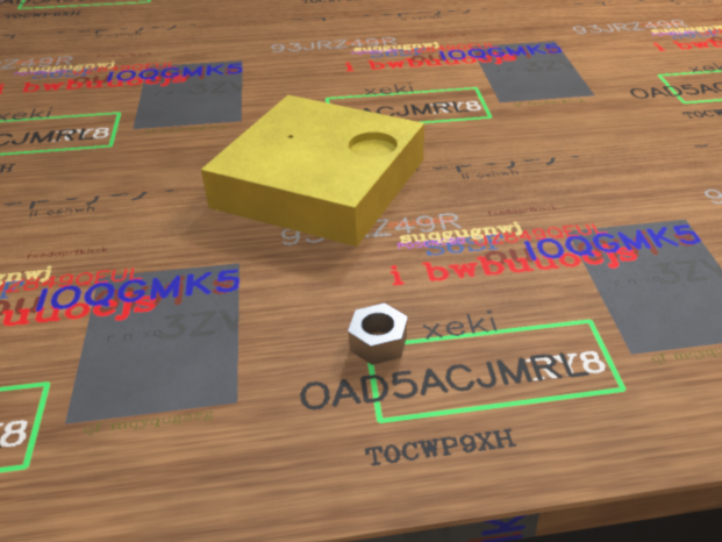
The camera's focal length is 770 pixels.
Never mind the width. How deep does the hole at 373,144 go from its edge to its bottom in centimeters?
0.8 cm
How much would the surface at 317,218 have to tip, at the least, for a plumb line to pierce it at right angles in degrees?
90 deg
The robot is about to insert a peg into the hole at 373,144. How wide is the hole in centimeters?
4.5 cm
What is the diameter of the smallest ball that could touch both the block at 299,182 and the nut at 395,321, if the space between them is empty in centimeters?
9.8 cm
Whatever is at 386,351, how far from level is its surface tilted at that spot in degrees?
90 deg
